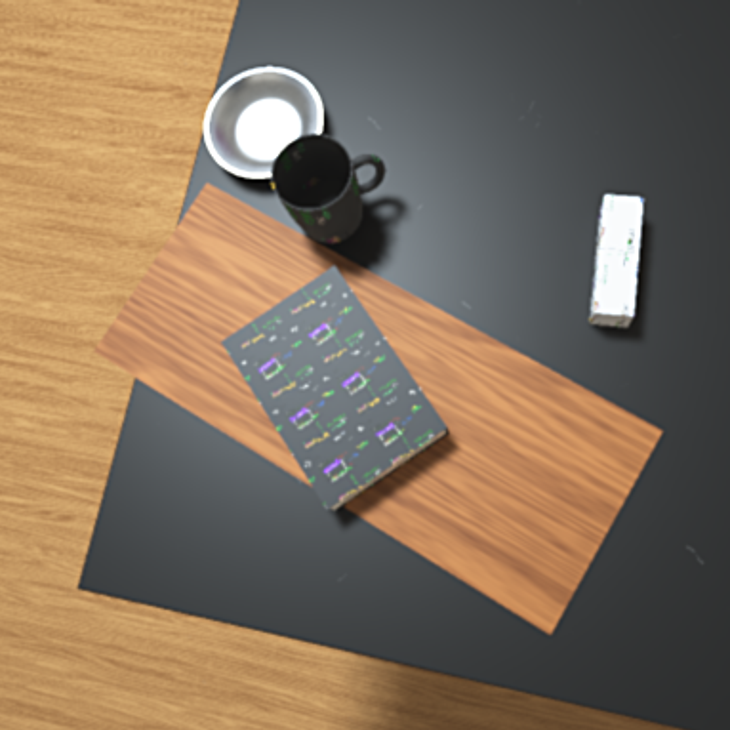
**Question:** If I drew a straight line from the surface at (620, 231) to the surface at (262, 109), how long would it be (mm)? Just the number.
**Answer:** 407

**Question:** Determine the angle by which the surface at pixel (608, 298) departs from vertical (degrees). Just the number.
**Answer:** 90

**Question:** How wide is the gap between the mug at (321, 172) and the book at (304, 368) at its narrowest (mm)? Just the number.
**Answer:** 35

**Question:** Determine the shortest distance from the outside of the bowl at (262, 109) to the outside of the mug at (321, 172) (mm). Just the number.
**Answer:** 17

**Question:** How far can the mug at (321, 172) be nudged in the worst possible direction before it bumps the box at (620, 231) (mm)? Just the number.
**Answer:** 216

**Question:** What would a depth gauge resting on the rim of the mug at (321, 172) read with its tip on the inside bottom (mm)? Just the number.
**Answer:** 87

